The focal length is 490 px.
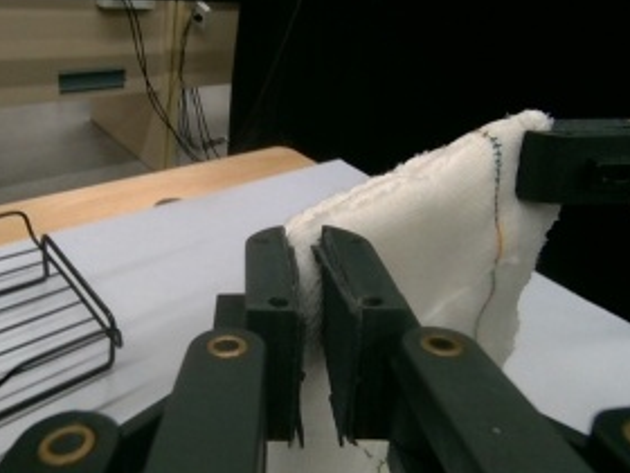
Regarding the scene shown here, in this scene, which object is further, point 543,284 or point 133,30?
point 133,30

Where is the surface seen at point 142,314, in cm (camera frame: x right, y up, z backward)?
(-13.3, -6.0, -36.2)

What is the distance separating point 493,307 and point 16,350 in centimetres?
29.7

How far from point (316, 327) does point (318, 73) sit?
1.560m

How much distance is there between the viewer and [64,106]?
211.6 cm

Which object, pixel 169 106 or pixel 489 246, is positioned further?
pixel 169 106

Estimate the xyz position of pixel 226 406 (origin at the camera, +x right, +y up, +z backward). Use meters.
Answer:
(-0.010, -0.020, -0.056)

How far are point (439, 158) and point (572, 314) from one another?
1.314 ft

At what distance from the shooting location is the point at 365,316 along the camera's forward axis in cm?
7.4

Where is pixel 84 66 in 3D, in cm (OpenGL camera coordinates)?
(-68.1, 50.4, -137.0)

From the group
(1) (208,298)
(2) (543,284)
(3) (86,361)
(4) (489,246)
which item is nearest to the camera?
(4) (489,246)

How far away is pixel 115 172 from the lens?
68.60 inches

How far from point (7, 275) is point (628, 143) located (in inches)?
15.58

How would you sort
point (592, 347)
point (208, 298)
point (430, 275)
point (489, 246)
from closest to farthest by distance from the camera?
point (430, 275) < point (489, 246) < point (208, 298) < point (592, 347)

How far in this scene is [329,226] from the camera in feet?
0.341

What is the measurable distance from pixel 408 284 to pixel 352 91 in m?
1.515

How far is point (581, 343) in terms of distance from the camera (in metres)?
0.452

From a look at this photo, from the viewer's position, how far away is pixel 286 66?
1464 millimetres

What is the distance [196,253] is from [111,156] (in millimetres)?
1587

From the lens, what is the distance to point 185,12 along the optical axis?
4.891 ft

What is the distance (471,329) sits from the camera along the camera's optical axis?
17.7 cm

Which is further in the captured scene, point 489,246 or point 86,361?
point 86,361

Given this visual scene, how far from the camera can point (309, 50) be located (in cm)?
149.0
